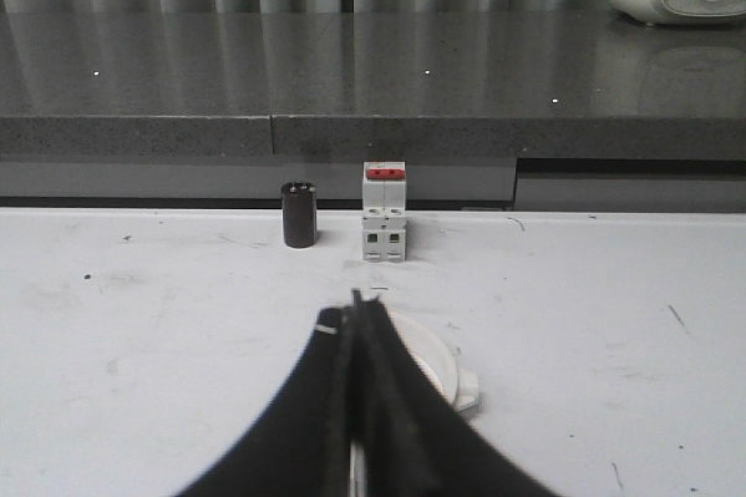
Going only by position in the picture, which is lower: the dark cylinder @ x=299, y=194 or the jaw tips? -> The jaw tips are lower in the picture.
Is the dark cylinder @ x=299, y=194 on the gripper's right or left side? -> Confirmed: left.
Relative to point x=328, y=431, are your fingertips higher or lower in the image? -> The fingertips are higher in the image.
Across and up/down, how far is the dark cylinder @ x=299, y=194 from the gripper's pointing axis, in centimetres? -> You'd move 4.3 cm to the left and 11.7 cm down.
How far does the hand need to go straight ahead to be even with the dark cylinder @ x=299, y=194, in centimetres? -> The dark cylinder @ x=299, y=194 is 37.7 cm ahead.
